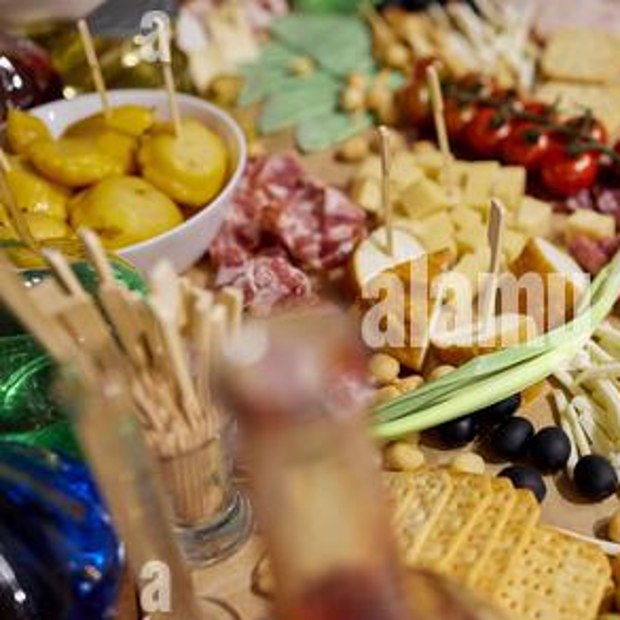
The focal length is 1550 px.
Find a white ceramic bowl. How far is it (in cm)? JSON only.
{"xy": [199, 221], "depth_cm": 83.9}
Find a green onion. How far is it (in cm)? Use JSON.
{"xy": [530, 354], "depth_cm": 77.2}
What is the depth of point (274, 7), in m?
1.140
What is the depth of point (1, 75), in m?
0.910
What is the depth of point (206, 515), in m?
0.702
